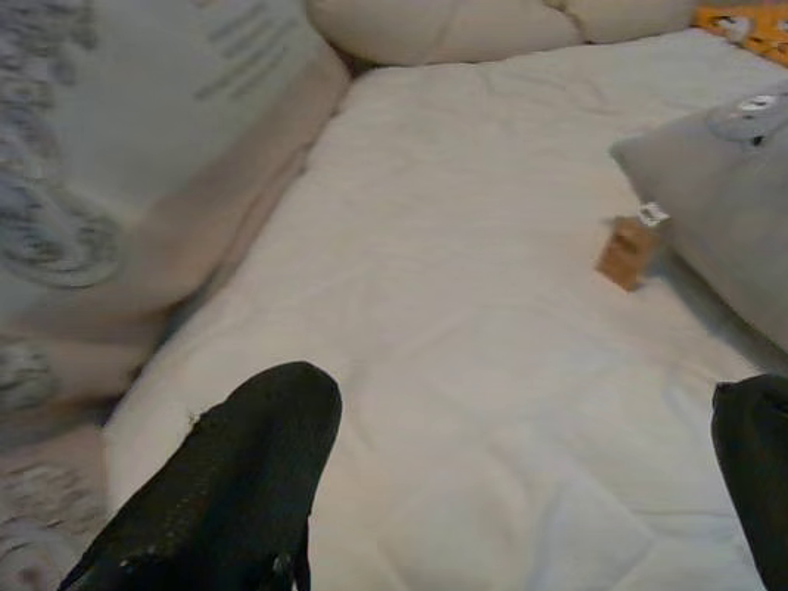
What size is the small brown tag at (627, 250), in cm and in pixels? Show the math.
Physical size ≈ 5.3 cm
Opposite edges: (613, 282), (640, 223)
Size in the image = √((640 − 613)² + (282 − 223)²) = 65 px
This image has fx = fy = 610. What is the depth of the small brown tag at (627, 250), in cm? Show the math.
Distance from the camera = focal length × physical size / size in the image = 610 × 5.3 / 65 = 49.7 cm
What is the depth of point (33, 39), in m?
0.430
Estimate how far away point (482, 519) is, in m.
0.345
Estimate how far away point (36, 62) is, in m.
0.429
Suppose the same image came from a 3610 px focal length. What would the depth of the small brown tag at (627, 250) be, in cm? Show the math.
Distance from the camera = focal length × physical size / size in the image = 3610 × 5.3 / 65 = 294.4 cm
